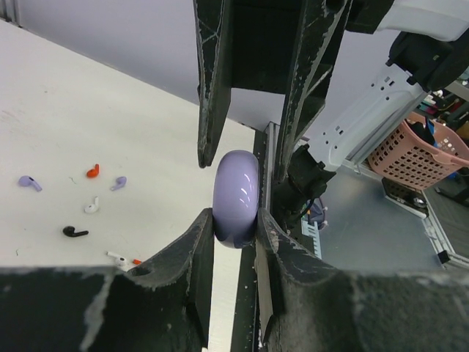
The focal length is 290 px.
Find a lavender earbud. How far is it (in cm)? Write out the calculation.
Pixel: (25, 181)
Edge pixels: (19, 179), (40, 186)
Apparent size = √((40 − 19)² + (186 − 179)²) = 22 px
Actual size ≈ 3.1 cm
Distance = focal length × actual size ÷ apparent size = 290 × 3.1 ÷ 22 = 40.9 cm
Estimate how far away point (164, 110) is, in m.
0.69
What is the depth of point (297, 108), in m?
0.13
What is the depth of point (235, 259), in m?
0.49
